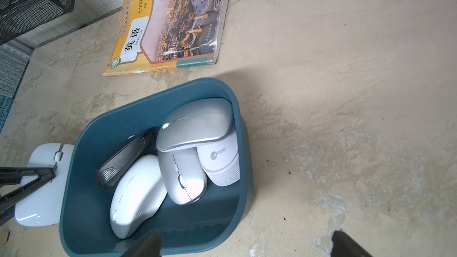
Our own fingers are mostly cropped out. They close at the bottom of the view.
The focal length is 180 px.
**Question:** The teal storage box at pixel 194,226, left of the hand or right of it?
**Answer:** For the teal storage box at pixel 194,226, it's left.

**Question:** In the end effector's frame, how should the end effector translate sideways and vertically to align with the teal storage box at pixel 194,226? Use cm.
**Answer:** To line the gripper up with the teal storage box at pixel 194,226 in its own frame, it should move 6.7 centimeters left and 10.6 centimeters down.

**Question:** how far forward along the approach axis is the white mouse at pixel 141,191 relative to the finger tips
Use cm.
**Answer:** 12.4 centimeters ahead.

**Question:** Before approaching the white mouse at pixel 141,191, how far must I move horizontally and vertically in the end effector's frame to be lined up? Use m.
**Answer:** To center the white mouse at pixel 141,191 on the tool axis, the gripper moves 0.142 meters left and 0.077 meters down.

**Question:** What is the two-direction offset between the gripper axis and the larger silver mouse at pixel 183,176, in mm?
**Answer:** The alignment correction needed for the larger silver mouse at pixel 183,176 in the gripper frame is 81 millimeters left and 52 millimeters down.

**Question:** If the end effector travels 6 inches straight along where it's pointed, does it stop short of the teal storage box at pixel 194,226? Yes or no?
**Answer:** no

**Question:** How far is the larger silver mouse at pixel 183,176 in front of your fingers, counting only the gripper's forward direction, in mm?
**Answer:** Still 123 millimeters.

